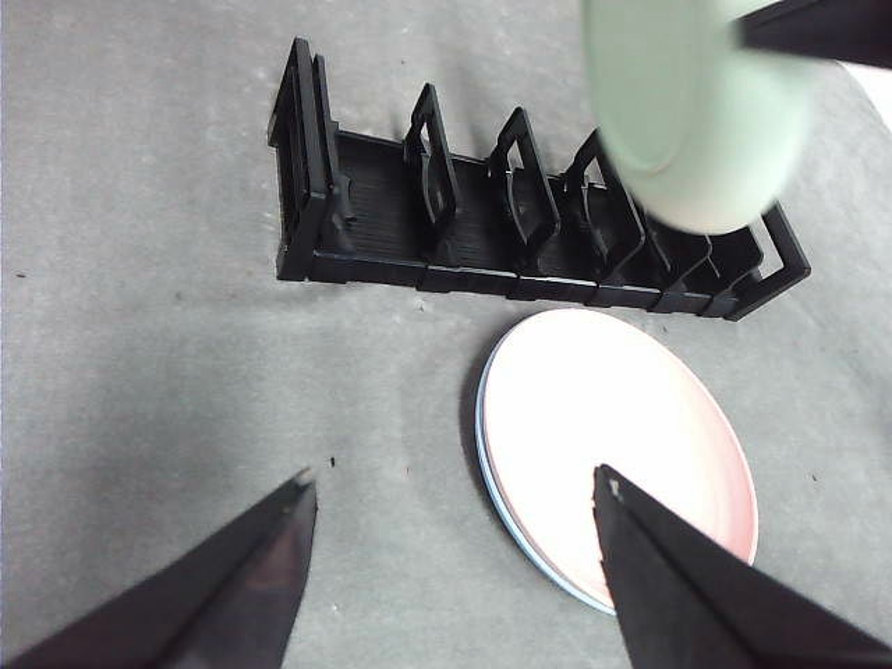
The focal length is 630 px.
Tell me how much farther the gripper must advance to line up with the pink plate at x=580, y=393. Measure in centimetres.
About 29.1 cm
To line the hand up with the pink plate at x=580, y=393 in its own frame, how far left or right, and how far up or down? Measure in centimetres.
Right by 8.5 cm, down by 12.0 cm
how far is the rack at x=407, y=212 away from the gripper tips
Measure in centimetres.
About 33.8 cm
